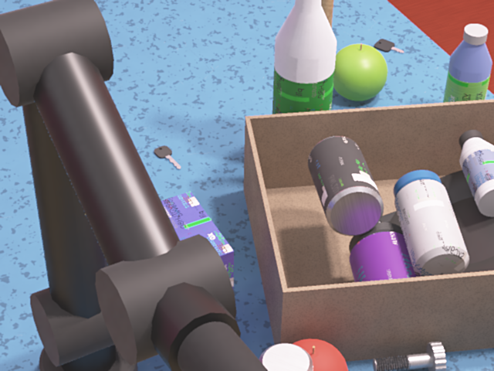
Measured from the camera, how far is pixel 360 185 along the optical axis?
132.1cm

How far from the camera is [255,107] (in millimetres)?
1675

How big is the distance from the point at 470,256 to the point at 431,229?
0.110 m

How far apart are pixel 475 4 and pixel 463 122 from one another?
1.922 metres

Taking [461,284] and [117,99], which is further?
[117,99]

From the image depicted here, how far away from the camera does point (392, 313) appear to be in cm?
128.3

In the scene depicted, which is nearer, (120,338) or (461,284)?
(120,338)

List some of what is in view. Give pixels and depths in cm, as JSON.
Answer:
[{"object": "key", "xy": [386, 46], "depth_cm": 178.7}, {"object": "bottle", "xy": [478, 169], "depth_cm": 141.5}]

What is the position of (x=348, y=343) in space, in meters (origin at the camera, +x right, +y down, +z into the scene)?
(0.111, 0.173, 1.306)

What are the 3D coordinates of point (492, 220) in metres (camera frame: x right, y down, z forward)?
(0.292, 0.042, 1.415)

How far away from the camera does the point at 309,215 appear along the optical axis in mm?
1502

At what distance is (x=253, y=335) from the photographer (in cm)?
135.2

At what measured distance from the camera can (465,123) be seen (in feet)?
4.955

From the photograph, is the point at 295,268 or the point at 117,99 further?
the point at 117,99

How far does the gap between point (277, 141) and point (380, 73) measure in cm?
23.9

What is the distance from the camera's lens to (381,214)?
1.341 m

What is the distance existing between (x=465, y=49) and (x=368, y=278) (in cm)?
39.9

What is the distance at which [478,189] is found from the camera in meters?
1.402
